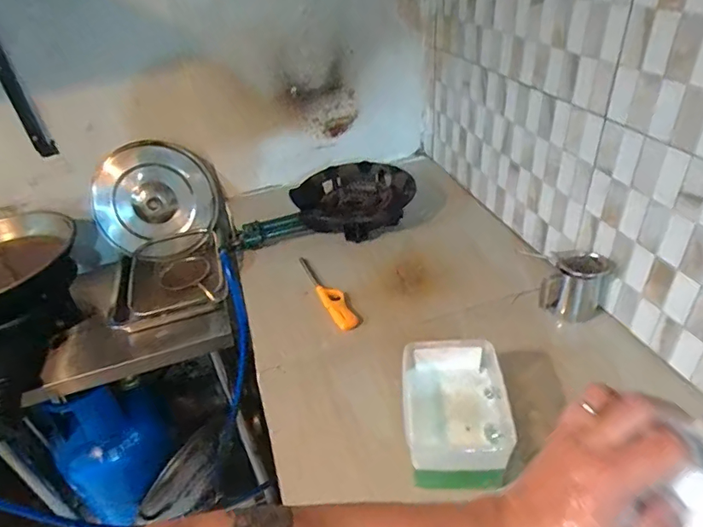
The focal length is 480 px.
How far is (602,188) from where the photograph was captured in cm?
73.2

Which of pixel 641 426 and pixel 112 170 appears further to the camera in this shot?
pixel 112 170

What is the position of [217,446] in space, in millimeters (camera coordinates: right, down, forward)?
(-322, 442, 1151)

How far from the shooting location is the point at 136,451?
3.808 ft

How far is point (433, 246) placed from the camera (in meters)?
0.99

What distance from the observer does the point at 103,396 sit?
1.19 meters

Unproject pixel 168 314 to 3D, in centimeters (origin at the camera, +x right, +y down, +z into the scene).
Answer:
(-39.3, 10.9, 102.4)

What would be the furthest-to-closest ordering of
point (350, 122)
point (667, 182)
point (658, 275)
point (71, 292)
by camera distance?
1. point (350, 122)
2. point (71, 292)
3. point (658, 275)
4. point (667, 182)

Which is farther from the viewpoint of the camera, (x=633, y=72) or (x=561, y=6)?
(x=561, y=6)

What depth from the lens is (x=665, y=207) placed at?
2.071 ft

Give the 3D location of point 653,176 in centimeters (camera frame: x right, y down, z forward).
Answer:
(40.3, -11.6, 63.7)

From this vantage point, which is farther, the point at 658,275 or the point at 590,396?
the point at 658,275

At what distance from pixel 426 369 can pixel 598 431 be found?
37.0 centimetres

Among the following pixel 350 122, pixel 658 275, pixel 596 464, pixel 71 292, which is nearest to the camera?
pixel 596 464

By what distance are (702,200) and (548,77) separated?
12.42 inches

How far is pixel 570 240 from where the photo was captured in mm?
824

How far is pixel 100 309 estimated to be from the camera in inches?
43.95

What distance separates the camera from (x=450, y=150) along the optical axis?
3.757 ft

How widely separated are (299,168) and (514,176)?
1.948 feet

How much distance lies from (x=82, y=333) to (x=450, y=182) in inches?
34.93

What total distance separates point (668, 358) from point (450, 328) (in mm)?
315

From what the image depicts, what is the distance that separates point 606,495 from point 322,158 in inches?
44.07

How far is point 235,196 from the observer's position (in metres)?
1.24
